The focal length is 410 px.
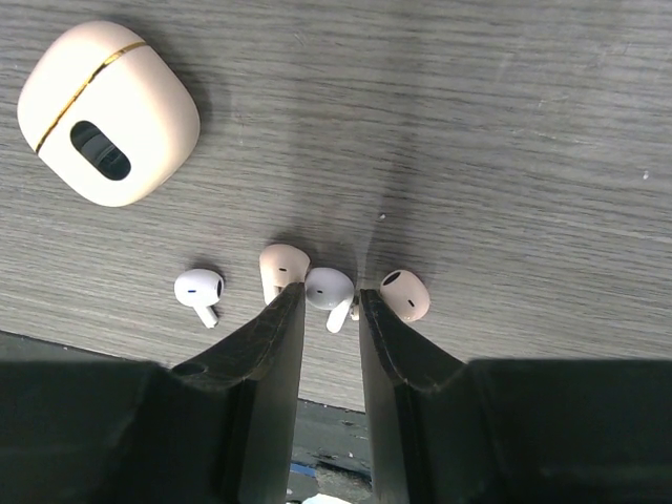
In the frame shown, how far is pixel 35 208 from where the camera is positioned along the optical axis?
166mm

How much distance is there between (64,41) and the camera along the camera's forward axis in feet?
0.35

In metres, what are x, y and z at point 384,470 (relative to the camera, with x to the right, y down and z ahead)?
(0.009, 0.042, 0.078)

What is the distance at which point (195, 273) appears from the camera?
159 millimetres

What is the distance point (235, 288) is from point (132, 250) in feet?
0.15

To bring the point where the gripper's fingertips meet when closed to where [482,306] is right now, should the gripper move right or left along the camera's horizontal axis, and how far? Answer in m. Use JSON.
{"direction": "right", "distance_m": 0.055}

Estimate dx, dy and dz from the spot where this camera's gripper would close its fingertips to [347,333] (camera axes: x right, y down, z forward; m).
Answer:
(0.007, 0.016, 0.020)

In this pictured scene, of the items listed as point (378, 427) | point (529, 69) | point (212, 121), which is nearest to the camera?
point (378, 427)

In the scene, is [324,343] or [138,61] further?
[324,343]

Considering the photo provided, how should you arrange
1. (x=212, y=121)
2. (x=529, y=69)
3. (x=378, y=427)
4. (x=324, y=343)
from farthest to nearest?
(x=324, y=343) → (x=212, y=121) → (x=529, y=69) → (x=378, y=427)

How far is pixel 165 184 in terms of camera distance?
0.15 metres

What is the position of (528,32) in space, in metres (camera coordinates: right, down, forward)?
(0.047, -0.055, 0.101)

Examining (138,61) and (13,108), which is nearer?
(138,61)

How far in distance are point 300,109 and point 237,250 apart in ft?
0.20

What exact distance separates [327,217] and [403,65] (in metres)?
0.05

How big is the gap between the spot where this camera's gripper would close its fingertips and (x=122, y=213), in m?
0.09

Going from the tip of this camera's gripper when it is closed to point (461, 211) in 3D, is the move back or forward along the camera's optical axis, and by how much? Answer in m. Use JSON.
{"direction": "back", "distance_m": 0.019}

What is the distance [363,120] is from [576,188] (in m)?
0.07

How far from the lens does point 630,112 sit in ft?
0.35

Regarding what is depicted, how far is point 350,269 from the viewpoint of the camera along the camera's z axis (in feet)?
0.50

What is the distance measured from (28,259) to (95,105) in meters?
0.11

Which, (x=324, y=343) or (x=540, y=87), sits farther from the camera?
(x=324, y=343)

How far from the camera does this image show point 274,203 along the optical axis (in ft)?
0.47

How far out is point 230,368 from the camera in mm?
76

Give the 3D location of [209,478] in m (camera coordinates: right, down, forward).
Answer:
(-0.017, 0.030, 0.053)

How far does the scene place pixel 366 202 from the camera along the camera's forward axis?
0.14m

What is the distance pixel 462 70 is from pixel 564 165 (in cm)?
4.0
